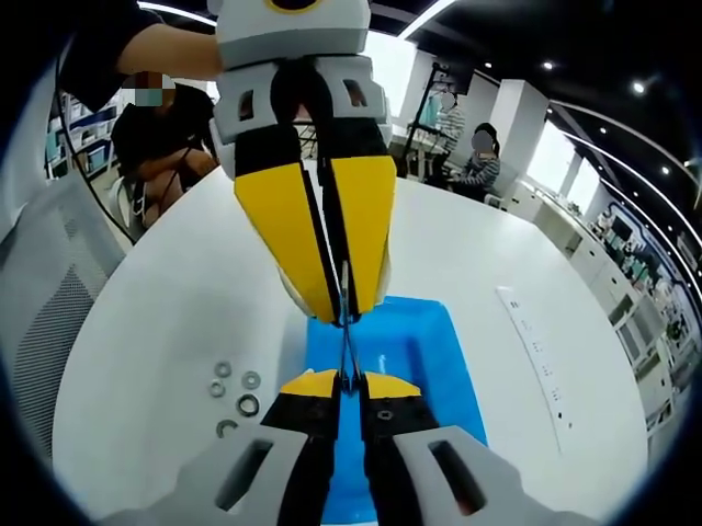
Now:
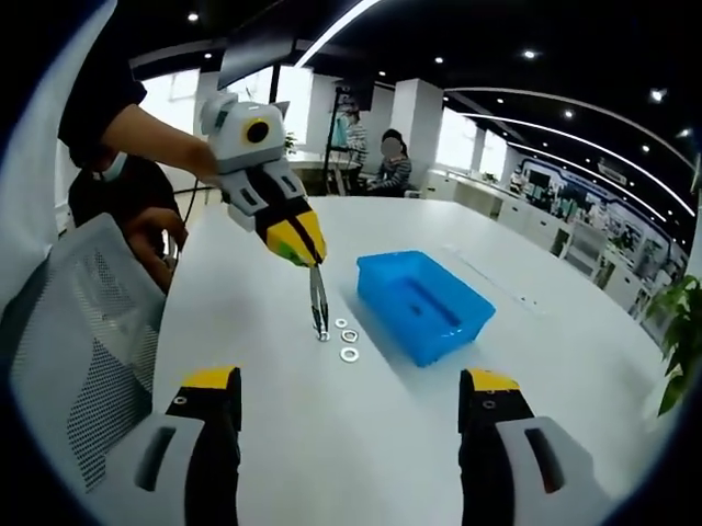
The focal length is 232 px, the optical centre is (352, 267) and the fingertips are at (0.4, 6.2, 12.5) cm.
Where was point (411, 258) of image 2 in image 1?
[429, 310]
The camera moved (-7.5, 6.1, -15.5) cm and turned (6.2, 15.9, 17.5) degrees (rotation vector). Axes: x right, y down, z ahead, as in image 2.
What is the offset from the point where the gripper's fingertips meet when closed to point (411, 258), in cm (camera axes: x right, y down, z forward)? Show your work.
In image 1: (429, 310)
Lens distortion: small
With the camera's turn undone = (429, 310) rotated by (-6.2, -15.9, -17.5) degrees = (376, 318)
Parallax in y = 318 − 258 = 60 px
Pixels from centre = 318 − 267 = 51 px
Depth = (focal length × move down − pixels from centre × move ahead) ÷ parallax = (232 × 6.1 − 51 × (-15.5)) ÷ 60 = (1415.2 − (-790.5)) ÷ 60 = 2205.7 ÷ 60 = 36.8 cm
Right of the camera ≈ 9.6 cm
Down from the camera ≈ -1.5 cm
From the fingertips = (right, down, depth) − fingertips = (9.6, -1.5, 36.8) − (0.4, 6.2, 12.5) = (9.2, -7.7, 24.3) cm
If I closed now, would that point be between the fingertips? no
